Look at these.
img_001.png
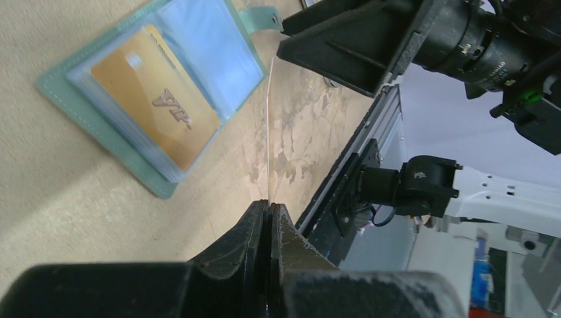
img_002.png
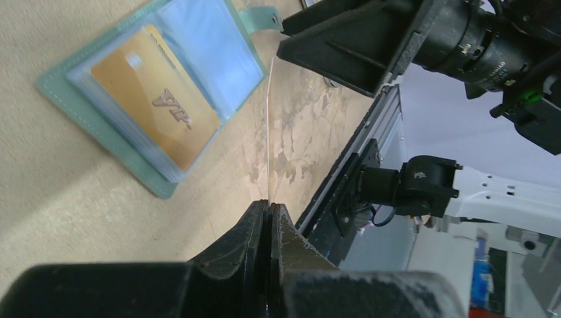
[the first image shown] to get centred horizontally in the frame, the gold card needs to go right.
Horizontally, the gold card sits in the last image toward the left.
